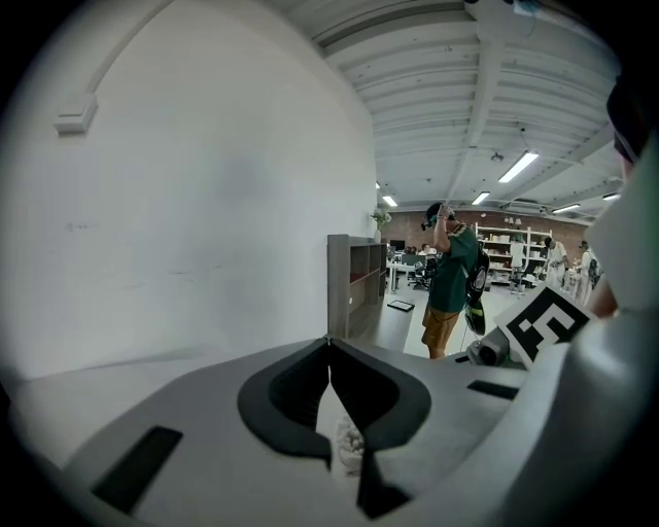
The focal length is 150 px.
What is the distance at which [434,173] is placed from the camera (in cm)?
280.0

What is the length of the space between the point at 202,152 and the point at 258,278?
43.2 cm

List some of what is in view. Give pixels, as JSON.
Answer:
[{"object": "swab heads", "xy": [350, 445]}]

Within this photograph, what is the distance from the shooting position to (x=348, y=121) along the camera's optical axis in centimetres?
95.7

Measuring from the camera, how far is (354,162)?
3.515 feet

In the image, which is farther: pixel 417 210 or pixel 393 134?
pixel 417 210

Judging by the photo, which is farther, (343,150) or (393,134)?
(393,134)

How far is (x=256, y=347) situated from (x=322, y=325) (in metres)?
0.440

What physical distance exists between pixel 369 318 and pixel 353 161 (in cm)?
120.7

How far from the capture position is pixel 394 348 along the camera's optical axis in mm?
770

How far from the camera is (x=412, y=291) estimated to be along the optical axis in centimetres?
377.2

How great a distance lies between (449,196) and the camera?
3712mm

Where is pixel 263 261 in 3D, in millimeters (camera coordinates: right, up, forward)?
(-232, 8, 527)

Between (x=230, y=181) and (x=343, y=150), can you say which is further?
(x=343, y=150)

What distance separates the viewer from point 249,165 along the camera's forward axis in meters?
0.435

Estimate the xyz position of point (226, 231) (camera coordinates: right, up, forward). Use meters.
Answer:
(-0.304, 0.099, 0.408)

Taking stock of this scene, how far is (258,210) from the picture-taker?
0.492m

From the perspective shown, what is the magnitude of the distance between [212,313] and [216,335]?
0.073m
